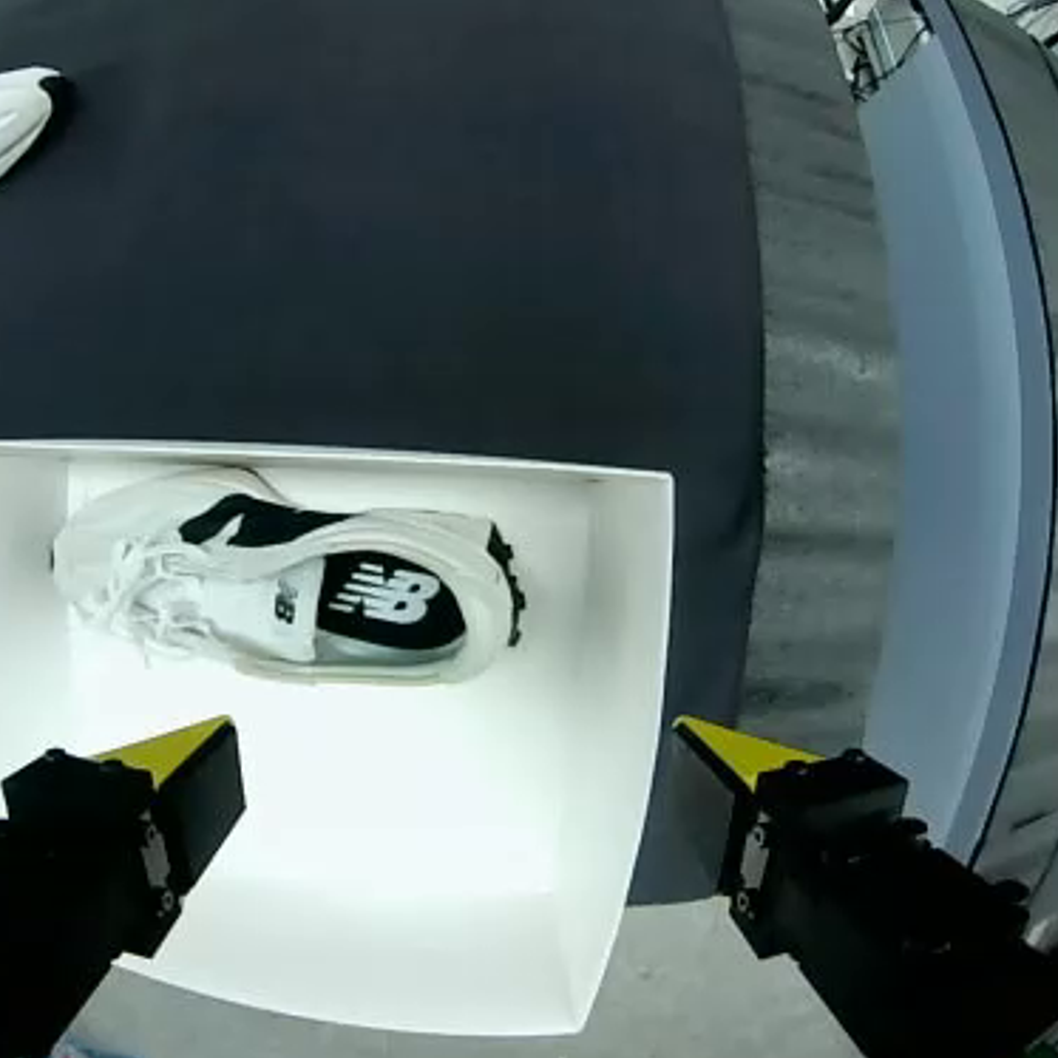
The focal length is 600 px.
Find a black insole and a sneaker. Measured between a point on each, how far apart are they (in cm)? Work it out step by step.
Black insole: pixel (378, 599), depth ≈ 32.7 cm
Sneaker: pixel (194, 565), depth ≈ 29.1 cm
Offset across the image ≈ 9.6 cm
Depth offset = 32.7 - 29.1 = 3.6 cm
Distance = √(offset across the image² + depth offset²) = √(9.6² + 3.6²) = 10.3 cm
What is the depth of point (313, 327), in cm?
36.7
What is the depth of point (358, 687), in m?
0.366
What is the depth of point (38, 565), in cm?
33.9
